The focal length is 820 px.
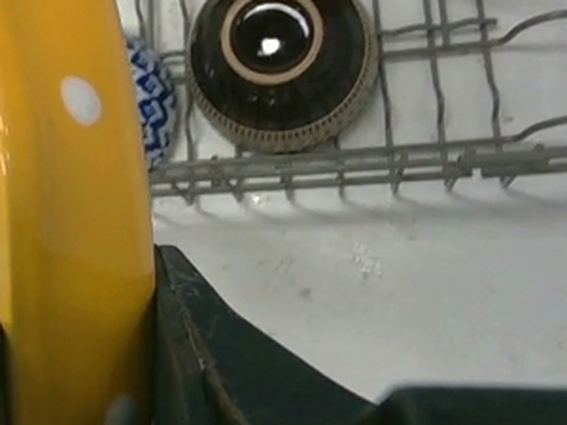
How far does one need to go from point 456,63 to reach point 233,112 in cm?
13.6

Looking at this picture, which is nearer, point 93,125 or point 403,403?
point 403,403

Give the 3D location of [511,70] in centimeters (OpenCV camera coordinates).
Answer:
(12.6, -8.2, 50.2)

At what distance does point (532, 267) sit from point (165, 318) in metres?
0.409

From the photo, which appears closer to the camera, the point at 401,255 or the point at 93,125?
the point at 93,125

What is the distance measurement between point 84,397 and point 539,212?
0.421 metres

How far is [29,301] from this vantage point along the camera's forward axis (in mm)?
96

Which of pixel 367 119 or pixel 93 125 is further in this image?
pixel 367 119

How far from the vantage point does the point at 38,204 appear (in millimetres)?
94

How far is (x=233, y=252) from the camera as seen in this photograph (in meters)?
0.500

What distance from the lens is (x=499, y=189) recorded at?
494 mm

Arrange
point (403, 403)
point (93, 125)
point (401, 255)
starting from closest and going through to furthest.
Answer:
point (403, 403), point (93, 125), point (401, 255)

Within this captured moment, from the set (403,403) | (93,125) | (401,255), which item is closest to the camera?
(403,403)

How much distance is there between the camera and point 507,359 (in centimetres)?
48.1

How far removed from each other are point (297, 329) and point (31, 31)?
40.4 cm

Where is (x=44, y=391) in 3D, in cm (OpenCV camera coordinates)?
(-2.9, 2.2, 9.9)

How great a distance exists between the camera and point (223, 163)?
0.499 m

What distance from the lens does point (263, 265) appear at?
19.57 inches

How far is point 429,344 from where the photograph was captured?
48.5cm

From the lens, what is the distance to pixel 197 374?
8.6cm

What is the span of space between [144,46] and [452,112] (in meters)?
0.185

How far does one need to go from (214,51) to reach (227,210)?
102 millimetres

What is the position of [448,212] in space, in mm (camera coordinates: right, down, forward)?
(89, -1, 494)
